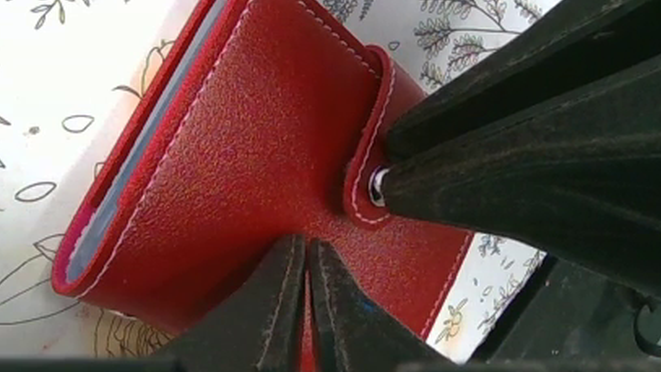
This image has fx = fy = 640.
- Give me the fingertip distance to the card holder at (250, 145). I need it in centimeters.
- 3 centimetres.
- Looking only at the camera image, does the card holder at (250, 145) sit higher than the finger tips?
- Yes.
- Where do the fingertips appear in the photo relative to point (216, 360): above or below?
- Above.
